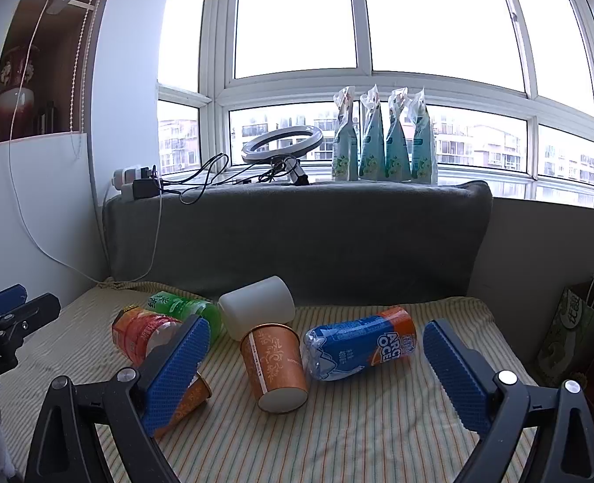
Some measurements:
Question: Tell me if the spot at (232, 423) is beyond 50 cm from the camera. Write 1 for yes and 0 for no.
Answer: 0

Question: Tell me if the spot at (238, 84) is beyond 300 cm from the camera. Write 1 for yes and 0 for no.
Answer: 0

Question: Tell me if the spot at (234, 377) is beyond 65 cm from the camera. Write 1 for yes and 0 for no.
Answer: 0

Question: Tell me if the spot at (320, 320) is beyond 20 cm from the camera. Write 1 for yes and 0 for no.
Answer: 1

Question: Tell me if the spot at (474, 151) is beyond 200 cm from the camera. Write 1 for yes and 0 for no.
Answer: 0

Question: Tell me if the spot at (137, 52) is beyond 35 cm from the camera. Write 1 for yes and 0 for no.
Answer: 1

